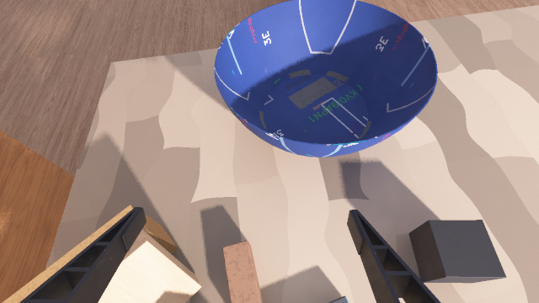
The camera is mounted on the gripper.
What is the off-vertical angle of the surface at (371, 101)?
36 deg

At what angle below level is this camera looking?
58 deg

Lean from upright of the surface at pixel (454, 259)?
90 deg

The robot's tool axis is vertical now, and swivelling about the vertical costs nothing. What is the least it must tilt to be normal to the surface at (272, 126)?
1 deg

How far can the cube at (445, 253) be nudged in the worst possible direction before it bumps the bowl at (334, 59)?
2.9 inches

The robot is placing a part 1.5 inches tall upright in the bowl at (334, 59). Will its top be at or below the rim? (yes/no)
yes

